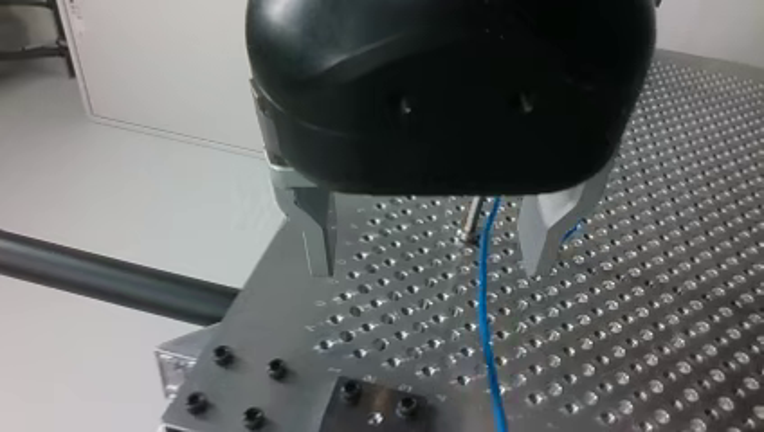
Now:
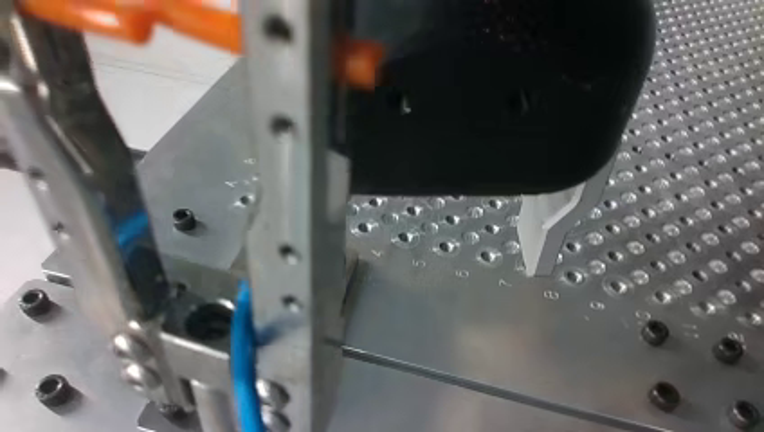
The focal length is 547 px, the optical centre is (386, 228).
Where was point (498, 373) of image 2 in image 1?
out of view
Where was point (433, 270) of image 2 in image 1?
[491, 413]
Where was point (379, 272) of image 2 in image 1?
[446, 416]
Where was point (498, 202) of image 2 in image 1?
[537, 341]
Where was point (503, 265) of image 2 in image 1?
[549, 406]
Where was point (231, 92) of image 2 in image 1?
[296, 231]
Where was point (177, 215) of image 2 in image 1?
[272, 365]
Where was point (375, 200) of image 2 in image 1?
[433, 342]
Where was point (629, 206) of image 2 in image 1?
[647, 341]
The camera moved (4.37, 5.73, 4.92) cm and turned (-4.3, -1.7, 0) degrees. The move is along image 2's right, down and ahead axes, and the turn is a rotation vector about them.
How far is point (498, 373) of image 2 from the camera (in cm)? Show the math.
Match in image 1: out of view, so can't triangulate
Estimated depth ≈ 21.3 cm
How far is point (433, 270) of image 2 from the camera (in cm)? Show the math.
Match in image 1: (491, 413)
Lens distortion: small
Corrected for the turn = (491, 413) rotated by (4.3, 1.7, 0) degrees = (505, 369)
Parallax in y = 369 - 270 = 99 px
Pixels from centre = 369 - 228 = 141 px
Depth = (focal length * move down - pixels from centre * move ahead) / parallax = (547 * 5.73 - 141 * 4.92) / 99 = (3134.31 - 693.72) / 99 = 2440.59 / 99 = 24.7 cm
